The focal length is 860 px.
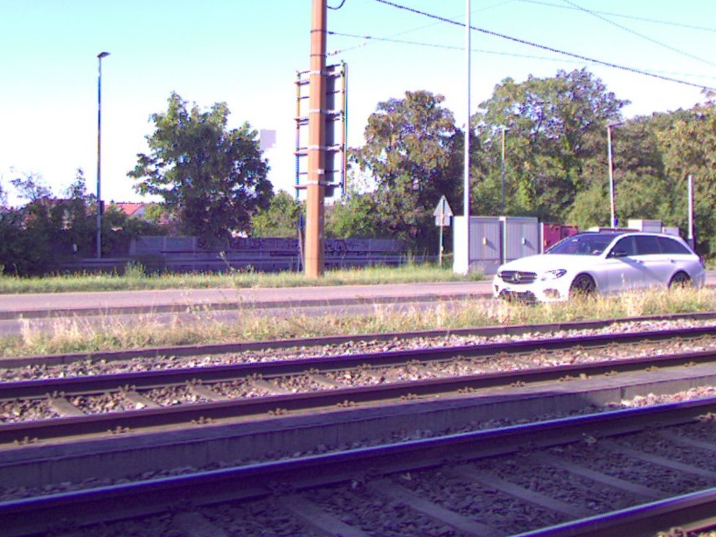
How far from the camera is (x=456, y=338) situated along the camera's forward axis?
1111 centimetres

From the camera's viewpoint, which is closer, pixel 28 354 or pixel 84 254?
pixel 28 354

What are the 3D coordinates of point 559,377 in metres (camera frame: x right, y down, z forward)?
(1.70, 0.88, 7.74)

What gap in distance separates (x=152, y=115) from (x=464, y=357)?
32091 mm

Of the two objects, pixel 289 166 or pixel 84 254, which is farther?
pixel 84 254

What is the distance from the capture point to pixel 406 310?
12.3 metres

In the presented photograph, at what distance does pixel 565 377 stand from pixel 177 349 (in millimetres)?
3877

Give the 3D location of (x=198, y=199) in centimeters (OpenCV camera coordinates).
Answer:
(-729, -298, 3837)

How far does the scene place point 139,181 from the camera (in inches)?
1570

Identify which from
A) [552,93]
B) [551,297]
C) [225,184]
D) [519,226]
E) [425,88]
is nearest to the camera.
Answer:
[551,297]

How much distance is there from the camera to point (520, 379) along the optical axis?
7620 mm

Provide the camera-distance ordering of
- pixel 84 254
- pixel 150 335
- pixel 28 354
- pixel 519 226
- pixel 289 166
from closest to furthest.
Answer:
pixel 28 354 → pixel 150 335 → pixel 289 166 → pixel 519 226 → pixel 84 254

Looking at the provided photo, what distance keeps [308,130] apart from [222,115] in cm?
1738

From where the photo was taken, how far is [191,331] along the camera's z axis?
9755mm

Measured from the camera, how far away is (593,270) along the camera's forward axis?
1736 centimetres

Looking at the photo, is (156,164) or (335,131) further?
(156,164)

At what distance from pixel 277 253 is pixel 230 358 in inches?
1260

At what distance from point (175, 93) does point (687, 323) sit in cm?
3045

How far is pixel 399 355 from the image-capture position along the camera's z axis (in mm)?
9556

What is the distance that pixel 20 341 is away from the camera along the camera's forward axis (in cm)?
866

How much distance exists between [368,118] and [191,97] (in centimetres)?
1158

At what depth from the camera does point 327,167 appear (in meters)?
23.1

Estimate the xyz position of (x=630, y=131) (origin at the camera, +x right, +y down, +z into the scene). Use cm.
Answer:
(1928, -948, 6358)
